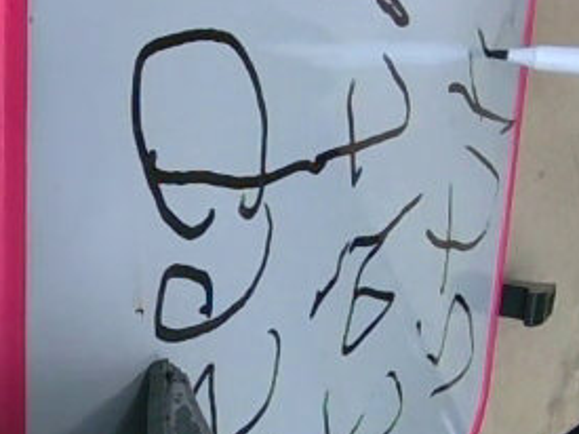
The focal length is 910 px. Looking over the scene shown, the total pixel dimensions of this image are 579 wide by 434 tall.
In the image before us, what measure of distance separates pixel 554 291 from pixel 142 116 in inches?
10.60

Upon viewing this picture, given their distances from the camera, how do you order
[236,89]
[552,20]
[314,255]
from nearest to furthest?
[236,89] → [314,255] → [552,20]

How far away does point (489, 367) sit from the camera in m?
0.369

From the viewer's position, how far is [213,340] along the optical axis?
161mm

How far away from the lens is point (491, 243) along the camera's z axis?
34.5 cm

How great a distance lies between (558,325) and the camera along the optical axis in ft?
1.333

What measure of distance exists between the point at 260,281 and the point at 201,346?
0.023 metres

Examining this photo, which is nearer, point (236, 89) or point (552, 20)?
point (236, 89)

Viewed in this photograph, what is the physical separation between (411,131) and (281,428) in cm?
9.0

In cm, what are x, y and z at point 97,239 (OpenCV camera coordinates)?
(-2.7, 0.3, 12.5)

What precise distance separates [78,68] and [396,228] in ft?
0.461

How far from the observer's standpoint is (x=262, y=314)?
179mm

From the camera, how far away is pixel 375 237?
9.13 inches

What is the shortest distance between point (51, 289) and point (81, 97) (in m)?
0.026

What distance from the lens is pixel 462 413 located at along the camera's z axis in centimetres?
34.3

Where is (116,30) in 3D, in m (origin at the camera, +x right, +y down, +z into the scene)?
(-0.024, -0.026, 0.125)

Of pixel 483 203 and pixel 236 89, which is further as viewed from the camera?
pixel 483 203

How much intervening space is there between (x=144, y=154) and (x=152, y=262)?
1.7cm

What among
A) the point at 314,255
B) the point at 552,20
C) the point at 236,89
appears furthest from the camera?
the point at 552,20

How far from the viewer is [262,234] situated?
6.85 inches

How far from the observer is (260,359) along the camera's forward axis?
18.0 centimetres

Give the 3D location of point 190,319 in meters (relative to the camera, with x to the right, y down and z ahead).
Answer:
(-0.017, 0.017, 0.153)
